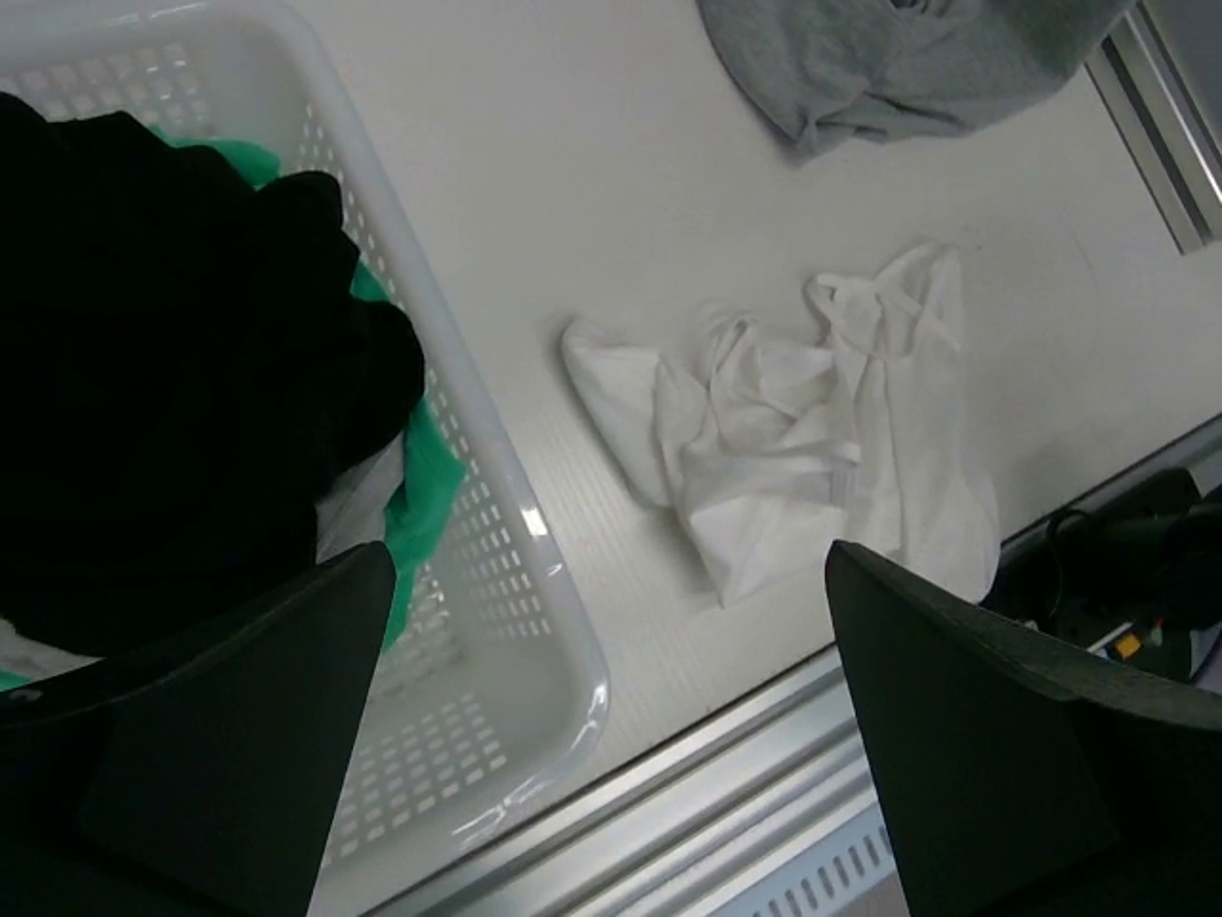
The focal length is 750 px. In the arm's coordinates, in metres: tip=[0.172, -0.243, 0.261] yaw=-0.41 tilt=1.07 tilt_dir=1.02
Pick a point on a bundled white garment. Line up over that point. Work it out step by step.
Bundled white garment: at (757, 497)
Where the gripper would land: (513, 577)
Gap right in the picture ~ 0.135 m
Gap up in the picture ~ 0.043 m
Picture right, in the arm's axes = (cos(yaw), sin(yaw)) = (cos(-0.41), sin(-0.41)) = (0.917, -0.399)
Picture up, in the arm's axes = (-sin(yaw), cos(yaw)) = (0.399, 0.917)
Move = gap right * picture right + gap up * picture up = 0.135 * (0.917, -0.399) + 0.043 * (0.399, 0.917) = (0.141, -0.014) m
Target = tip + move = (0.172, -0.243) + (0.141, -0.014) = (0.313, -0.257) m
Length of the move = sqrt(0.141**2 + (-0.014)**2) = 0.142 m
Lined up already (within 0.02 m)? 0.142 >= 0.02, so no
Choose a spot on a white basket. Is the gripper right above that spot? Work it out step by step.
White basket: at (485, 711)
Where the gripper would land: (513, 577)
Gap right in the picture ~ -0.007 m
Gap up in the picture ~ -0.060 m
Picture right, in the arm's axes = (cos(yaw), sin(yaw)) = (cos(-0.41), sin(-0.41)) = (0.917, -0.399)
Picture up, in the arm's axes = (-sin(yaw), cos(yaw)) = (0.399, 0.917)
Move = gap right * picture right + gap up * picture up = -0.007 * (0.917, -0.399) + (-0.060) * (0.399, 0.917) = (-0.030, -0.052) m
Target = tip + move = (0.172, -0.243) + (-0.030, -0.052) = (0.142, -0.295) m
Length of the move = sqrt((-0.030)**2 + (-0.052)**2) = 0.060 m
Lined up (within 0.02 m)? 0.060 >= 0.02, so no
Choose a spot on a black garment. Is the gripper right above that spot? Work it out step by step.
Black garment: at (197, 373)
Where the gripper would land: (513, 577)
Gap right in the picture ~ -0.113 m
Gap up in the picture ~ 0.067 m
Picture right, in the arm's axes = (cos(yaw), sin(yaw)) = (cos(-0.41), sin(-0.41)) = (0.917, -0.399)
Picture up, in the arm's axes = (-sin(yaw), cos(yaw)) = (0.399, 0.917)
Move = gap right * picture right + gap up * picture up = -0.113 * (0.917, -0.399) + 0.067 * (0.399, 0.917) = (-0.077, 0.107) m
Target = tip + move = (0.172, -0.243) + (-0.077, 0.107) = (0.095, -0.136) m
Length of the move = sqrt((-0.077)**2 + 0.107**2) = 0.132 m
Lined up (within 0.02 m)? 0.132 >= 0.02, so no
